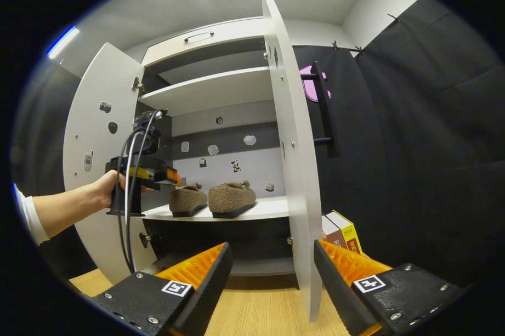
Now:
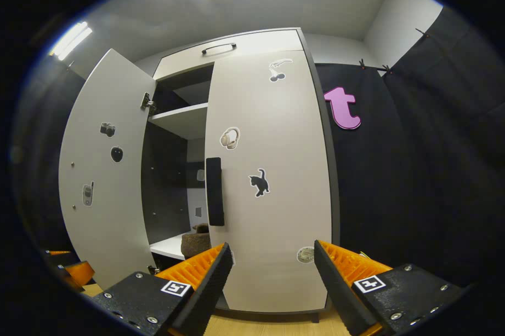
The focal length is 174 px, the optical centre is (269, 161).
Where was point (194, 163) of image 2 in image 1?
[178, 137]
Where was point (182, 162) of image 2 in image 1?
[168, 136]
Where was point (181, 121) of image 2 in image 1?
[166, 99]
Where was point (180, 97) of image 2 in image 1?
[164, 79]
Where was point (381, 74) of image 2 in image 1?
[353, 54]
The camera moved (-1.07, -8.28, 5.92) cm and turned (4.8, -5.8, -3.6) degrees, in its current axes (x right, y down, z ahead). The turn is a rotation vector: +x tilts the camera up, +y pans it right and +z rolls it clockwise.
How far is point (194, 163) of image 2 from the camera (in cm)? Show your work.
Same point in image 1: (178, 137)
Lens distortion: too large to triangulate
Depth by eye ≈ 73.7 cm
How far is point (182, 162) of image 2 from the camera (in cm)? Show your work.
Same point in image 1: (168, 136)
Lens distortion: too large to triangulate
Depth by eye ≈ 66.8 cm
